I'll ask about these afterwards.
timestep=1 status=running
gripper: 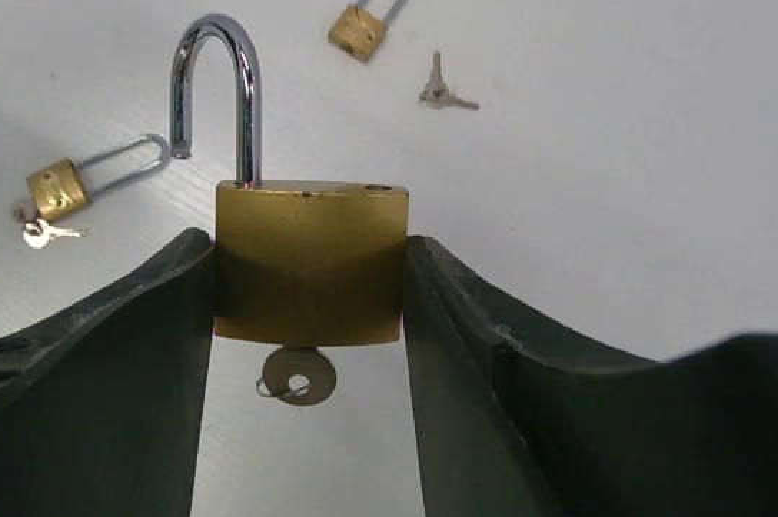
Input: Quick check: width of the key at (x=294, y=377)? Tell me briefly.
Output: 0.020 m, roughly.
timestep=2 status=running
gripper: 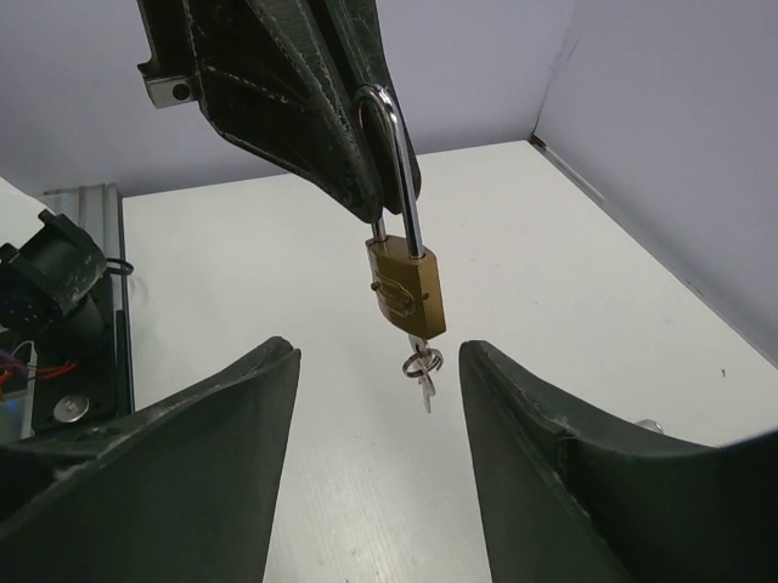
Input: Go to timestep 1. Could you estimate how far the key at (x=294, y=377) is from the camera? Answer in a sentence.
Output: The depth is 0.151 m.
